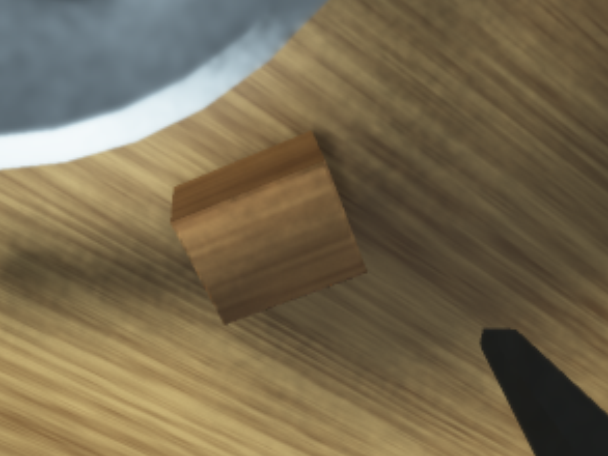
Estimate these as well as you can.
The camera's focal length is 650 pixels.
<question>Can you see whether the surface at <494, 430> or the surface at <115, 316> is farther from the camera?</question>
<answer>The surface at <494, 430>.</answer>
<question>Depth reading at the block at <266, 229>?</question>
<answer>14.7 centimetres.</answer>
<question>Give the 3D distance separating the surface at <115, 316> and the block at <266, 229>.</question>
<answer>5.9 centimetres.</answer>
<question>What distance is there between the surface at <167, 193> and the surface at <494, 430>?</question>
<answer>13.1 centimetres.</answer>
